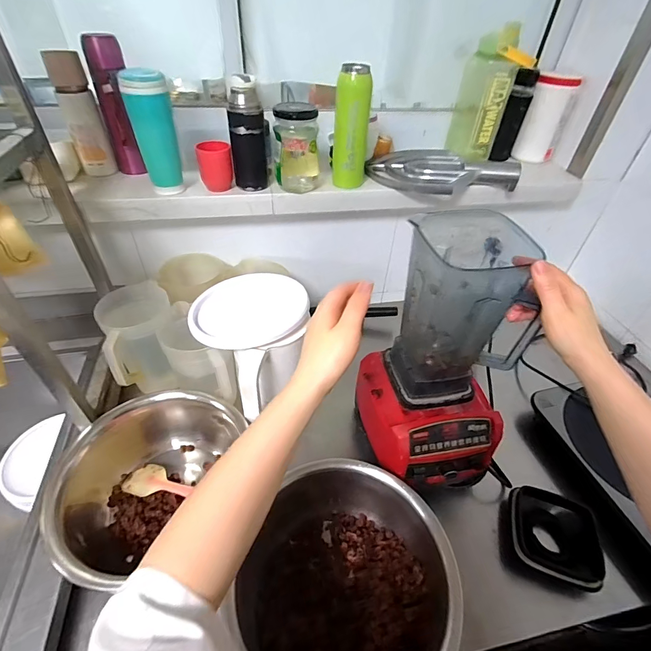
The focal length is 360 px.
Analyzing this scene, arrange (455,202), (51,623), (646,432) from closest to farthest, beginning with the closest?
1. (646,432)
2. (51,623)
3. (455,202)

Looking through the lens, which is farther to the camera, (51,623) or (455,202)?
(455,202)

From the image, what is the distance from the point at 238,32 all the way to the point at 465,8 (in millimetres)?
524

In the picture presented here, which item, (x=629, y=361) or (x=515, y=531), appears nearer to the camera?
(x=515, y=531)

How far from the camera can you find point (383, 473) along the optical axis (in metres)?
0.548

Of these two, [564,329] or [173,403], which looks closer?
[564,329]

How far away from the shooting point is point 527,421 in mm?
766

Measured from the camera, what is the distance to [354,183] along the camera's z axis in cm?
78.2

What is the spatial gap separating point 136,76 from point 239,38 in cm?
23.7

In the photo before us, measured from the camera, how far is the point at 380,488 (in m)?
0.553

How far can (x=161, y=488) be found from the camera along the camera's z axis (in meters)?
0.596

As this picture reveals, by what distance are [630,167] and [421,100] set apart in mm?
568

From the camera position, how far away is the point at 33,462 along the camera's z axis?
0.811 metres

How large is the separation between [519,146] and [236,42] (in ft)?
2.381

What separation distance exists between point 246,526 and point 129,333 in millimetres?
468

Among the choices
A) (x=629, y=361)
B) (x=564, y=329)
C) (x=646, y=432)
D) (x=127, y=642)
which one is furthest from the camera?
(x=629, y=361)

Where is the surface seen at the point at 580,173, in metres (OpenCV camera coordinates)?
(0.639, -0.380, 0.904)

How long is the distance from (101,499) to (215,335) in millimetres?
322

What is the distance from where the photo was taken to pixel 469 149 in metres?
0.897

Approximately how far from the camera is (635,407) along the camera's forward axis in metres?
0.344

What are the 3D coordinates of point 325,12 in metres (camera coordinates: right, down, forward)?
(0.000, -0.663, 0.764)

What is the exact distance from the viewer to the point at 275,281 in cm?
69.5

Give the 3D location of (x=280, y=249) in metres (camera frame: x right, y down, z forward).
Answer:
(-0.124, -0.209, 0.992)
